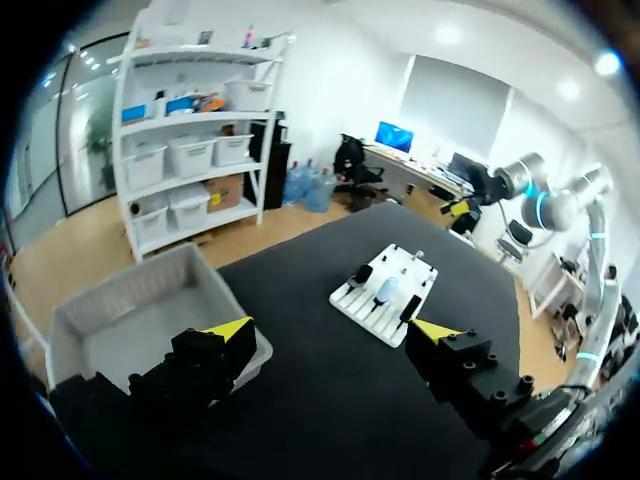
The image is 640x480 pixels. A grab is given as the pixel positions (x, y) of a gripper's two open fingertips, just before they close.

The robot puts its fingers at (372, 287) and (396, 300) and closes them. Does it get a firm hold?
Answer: Yes

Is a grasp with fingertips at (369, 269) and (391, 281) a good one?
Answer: No

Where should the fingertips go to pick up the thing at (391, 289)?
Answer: [[373, 289], [394, 301]]

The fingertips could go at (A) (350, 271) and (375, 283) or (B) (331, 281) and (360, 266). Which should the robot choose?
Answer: A

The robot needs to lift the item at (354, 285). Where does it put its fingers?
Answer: [[349, 275], [366, 289]]

